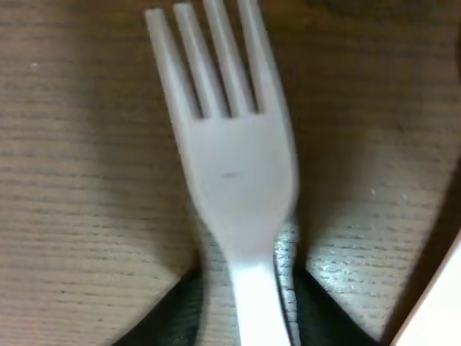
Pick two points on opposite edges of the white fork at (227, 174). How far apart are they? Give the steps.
True size ~ 2.8 cm
Endpoints: (187, 185), (295, 157)
Size in pixels = sqrt((295 - 187)**2 + (185 - 157)**2) = 112 px
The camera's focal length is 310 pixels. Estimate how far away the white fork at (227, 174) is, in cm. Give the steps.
Depth = focal length * true size / size in pixels = 310 * 2.8 / 112 = 7.8 cm
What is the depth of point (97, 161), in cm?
7.8
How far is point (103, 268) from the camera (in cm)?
9.4
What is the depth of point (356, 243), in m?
0.087
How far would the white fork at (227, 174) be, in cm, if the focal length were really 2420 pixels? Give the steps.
Depth = focal length * true size / size in pixels = 2420 * 2.8 / 112 = 60.5 cm
